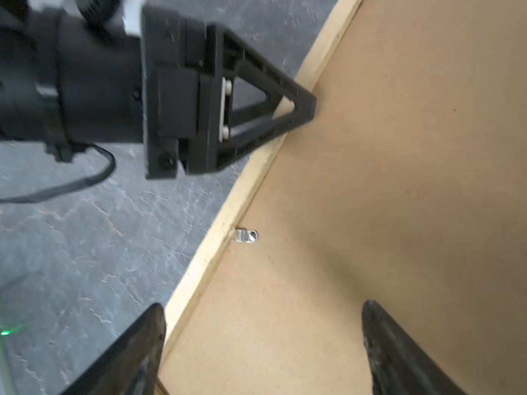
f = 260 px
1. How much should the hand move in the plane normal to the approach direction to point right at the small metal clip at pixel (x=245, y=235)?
Move the gripper 1.0 centimetres left and 3.4 centimetres down.
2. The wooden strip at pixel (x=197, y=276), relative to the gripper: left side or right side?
left
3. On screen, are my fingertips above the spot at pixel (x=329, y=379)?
Yes.
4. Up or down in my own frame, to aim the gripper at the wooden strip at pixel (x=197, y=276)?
In the end effector's frame, the vertical direction toward the wooden strip at pixel (x=197, y=276) is down.
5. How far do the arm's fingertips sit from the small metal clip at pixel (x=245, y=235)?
9.2 centimetres, roughly.
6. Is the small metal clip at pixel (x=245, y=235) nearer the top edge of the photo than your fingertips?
Yes.
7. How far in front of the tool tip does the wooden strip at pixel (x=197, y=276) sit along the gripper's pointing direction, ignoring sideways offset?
About 7.5 centimetres along the axis.
